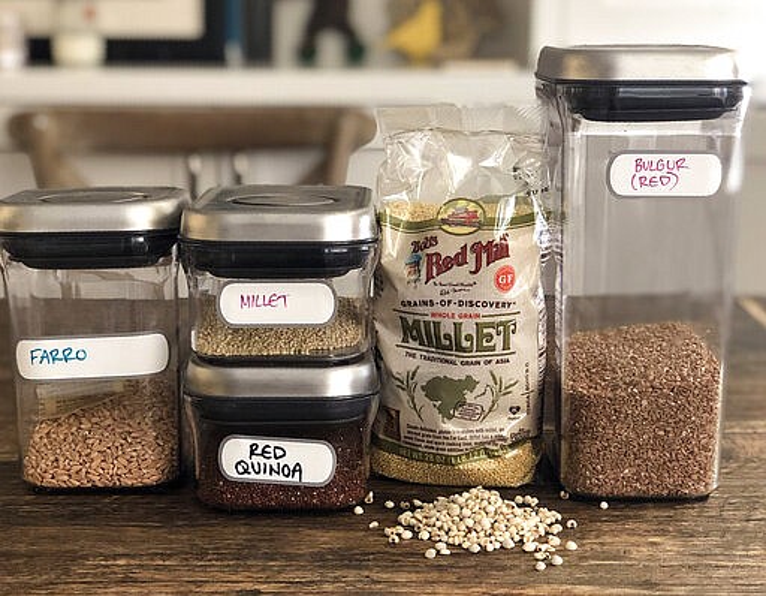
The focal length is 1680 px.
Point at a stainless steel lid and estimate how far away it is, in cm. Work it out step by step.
Position in the image: (638, 63)
Endpoints: (537, 63), (736, 65)
Span in the image = √((736 - 537)² + (65 - 63)²) = 199 px
Real span ≈ 10.6 cm
Depth = focal length · real span / span in the image = 1680 · 10.6 / 199 = 89.5 cm
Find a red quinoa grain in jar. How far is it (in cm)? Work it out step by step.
Position in the image: (282, 433)
Endpoints: (192, 435), (368, 433)
Span in the image = √((368 - 192)² + (435 - 433)²) = 176 px
Real span ≈ 9.4 cm
Depth = focal length · real span / span in the image = 1680 · 9.4 / 176 = 89.7 cm
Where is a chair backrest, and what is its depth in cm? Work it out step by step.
Position in the image: (184, 137)
Endpoints: (11, 137), (373, 134)
Span in the image = √((373 - 11)² + (137 - 134)²) = 362 px
Real span ≈ 38.4 cm
Depth = focal length · real span / span in the image = 1680 · 38.4 / 362 = 178.2 cm
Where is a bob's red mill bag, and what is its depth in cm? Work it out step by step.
Position in the image: (460, 297)
Endpoints: (460, 108), (460, 482)
Span in the image = 482 - 108 = 374 px
Real span ≈ 20.9 cm
Depth = focal length · real span / span in the image = 1680 · 20.9 / 374 = 93.9 cm
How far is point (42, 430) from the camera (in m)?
0.931
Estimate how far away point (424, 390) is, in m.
0.940
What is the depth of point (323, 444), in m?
0.901
